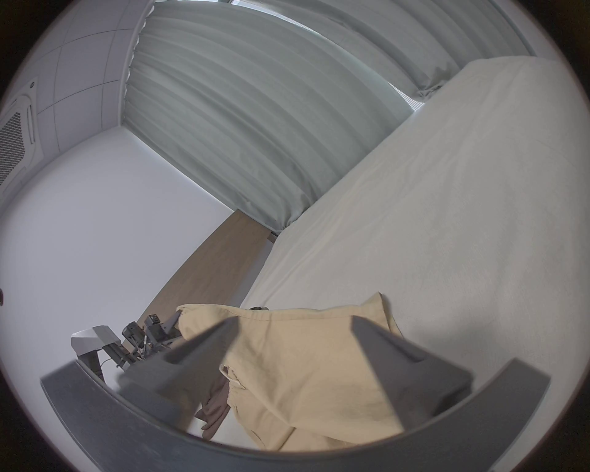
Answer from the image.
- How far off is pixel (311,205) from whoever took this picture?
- 1.212m
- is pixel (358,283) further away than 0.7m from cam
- no
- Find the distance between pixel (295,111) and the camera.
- 0.820m
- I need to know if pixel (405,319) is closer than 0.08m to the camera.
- no
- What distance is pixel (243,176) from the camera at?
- 1.245m
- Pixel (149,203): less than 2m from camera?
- yes
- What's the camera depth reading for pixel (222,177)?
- 1.278m
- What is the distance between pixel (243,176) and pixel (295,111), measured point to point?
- 0.663m
